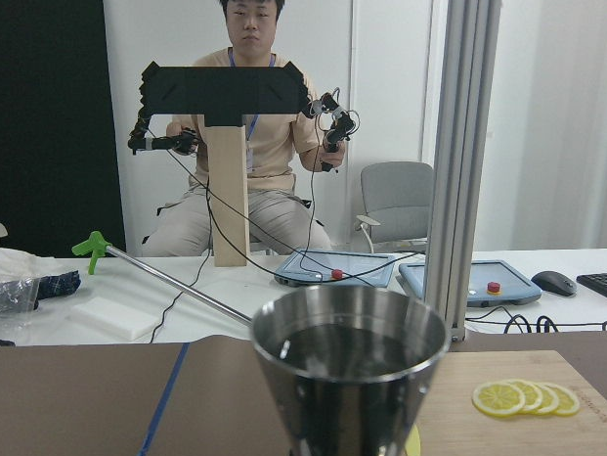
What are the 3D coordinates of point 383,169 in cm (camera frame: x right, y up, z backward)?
(43.2, 31.4, -244.7)

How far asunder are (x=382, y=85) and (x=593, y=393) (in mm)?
2161

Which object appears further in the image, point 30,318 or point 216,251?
point 216,251

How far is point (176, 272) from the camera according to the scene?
1.265 m

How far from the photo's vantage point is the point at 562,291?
111.5 cm

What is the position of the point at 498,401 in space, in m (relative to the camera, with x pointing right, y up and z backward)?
(0.228, -0.204, -0.530)

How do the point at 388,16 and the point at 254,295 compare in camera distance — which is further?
the point at 388,16

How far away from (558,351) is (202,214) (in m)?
1.204

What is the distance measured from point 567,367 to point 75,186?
238.7 cm

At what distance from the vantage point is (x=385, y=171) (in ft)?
8.048

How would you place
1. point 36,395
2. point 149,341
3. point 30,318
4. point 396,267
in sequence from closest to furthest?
point 36,395
point 149,341
point 30,318
point 396,267

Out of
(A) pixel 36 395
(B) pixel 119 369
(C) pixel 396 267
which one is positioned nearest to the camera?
(A) pixel 36 395

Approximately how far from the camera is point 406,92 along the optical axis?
2.493 meters

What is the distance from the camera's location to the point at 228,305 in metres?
1.071

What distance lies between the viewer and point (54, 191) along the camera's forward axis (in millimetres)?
2371

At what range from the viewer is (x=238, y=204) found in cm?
126.5

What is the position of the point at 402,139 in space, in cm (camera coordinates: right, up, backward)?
(55.9, 50.1, -257.0)

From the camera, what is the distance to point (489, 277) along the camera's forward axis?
114.7 centimetres

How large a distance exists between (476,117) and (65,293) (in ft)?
3.312

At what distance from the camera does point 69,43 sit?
7.275ft

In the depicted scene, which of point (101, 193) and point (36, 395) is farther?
point (101, 193)

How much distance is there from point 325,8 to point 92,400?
7.425 ft

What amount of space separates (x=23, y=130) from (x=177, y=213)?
4.175ft
